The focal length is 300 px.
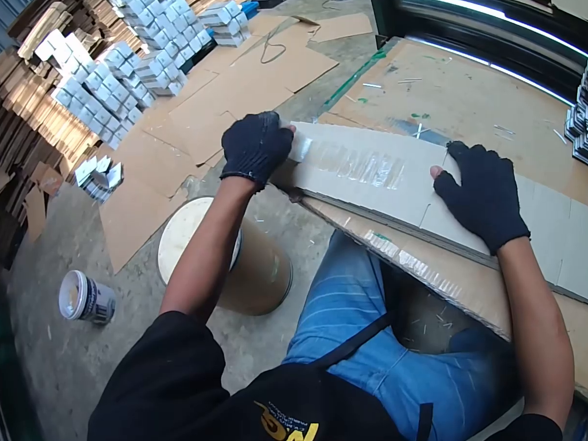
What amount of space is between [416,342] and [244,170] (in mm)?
1012

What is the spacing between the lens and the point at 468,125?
17.78 inches

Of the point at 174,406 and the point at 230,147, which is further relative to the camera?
the point at 230,147

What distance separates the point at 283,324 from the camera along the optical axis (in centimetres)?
125.2

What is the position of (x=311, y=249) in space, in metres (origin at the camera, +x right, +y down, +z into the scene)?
(0.079, 0.130, 1.352)

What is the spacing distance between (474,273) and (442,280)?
5.2cm

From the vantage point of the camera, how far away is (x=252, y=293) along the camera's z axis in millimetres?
1210

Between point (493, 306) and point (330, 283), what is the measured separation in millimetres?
363

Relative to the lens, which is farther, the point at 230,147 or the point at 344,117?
the point at 344,117

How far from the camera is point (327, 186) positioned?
1.510 feet

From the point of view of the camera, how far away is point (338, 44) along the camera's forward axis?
191.1 cm

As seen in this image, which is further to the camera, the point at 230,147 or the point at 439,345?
the point at 439,345

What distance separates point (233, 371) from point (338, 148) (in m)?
1.16

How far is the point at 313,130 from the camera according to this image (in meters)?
0.53

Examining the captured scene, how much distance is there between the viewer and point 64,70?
1650mm

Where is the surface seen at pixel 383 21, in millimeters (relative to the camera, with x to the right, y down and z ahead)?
(211, -482, 584)

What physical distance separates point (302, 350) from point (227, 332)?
2.838 feet

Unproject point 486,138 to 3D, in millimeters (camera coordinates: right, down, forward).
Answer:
(333, -143, 427)

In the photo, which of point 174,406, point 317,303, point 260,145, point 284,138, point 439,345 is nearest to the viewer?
point 174,406

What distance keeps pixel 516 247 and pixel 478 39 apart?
2.359ft

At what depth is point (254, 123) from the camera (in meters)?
0.42

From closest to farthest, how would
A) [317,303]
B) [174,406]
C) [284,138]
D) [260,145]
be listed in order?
1. [174,406]
2. [260,145]
3. [284,138]
4. [317,303]

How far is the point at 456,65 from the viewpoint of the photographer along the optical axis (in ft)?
1.69
